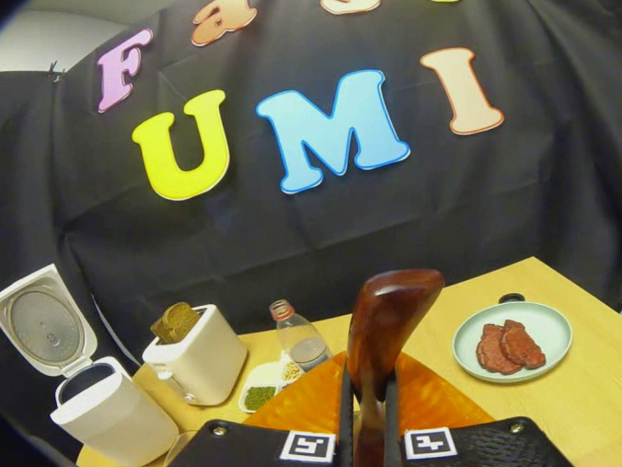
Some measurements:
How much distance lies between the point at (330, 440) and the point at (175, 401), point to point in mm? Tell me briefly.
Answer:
approx 697 millimetres
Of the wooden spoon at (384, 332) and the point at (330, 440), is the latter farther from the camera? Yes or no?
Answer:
no
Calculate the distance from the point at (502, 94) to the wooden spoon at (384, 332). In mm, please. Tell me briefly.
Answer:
Approximately 859 millimetres.
